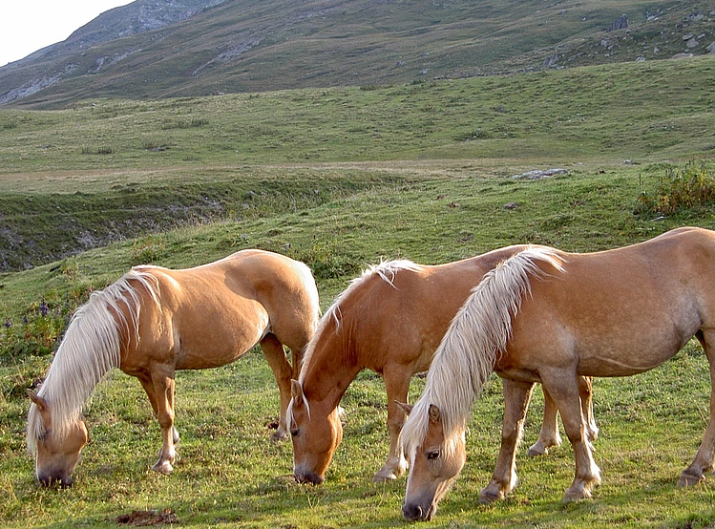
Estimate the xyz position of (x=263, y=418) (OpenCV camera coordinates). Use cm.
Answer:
(-119, 196, 1003)

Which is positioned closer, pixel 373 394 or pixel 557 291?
pixel 557 291

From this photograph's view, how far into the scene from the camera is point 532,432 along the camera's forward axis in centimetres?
881

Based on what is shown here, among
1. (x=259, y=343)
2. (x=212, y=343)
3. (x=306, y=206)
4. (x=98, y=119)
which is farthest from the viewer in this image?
(x=98, y=119)

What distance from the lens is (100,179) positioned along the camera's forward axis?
108 feet

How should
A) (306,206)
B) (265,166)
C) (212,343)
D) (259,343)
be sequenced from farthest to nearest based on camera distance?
(265,166), (306,206), (259,343), (212,343)

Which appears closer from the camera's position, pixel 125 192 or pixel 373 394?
pixel 373 394

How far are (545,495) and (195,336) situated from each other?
4266 millimetres

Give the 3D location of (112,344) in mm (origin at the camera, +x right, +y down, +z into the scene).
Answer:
(-2531, 824, 8221)

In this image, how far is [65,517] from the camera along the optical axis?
7379 mm

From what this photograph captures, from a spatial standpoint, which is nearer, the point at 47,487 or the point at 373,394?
the point at 47,487

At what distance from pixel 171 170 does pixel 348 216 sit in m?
16.8

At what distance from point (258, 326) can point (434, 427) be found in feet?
12.5

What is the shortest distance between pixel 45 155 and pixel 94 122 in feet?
52.1

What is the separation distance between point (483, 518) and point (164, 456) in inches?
149

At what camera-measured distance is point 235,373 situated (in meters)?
12.4

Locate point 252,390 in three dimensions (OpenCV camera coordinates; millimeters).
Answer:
(-1529, 1831, 11518)

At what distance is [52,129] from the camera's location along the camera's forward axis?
5522 centimetres

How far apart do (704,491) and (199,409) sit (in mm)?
6332

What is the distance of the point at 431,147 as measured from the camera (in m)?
40.0

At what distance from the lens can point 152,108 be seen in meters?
63.4

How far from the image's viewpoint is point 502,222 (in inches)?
703

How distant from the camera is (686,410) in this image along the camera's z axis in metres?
8.86
